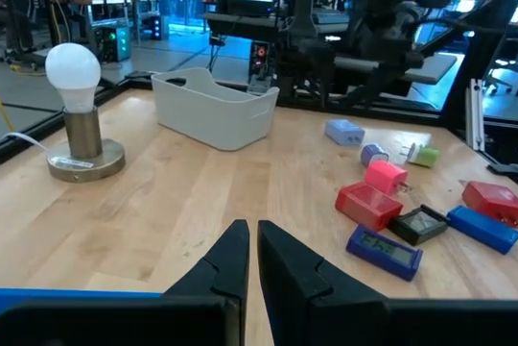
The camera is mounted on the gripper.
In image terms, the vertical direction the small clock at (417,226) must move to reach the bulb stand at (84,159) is up.
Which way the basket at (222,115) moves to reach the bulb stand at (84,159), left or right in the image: left.
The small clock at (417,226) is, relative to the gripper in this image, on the right.
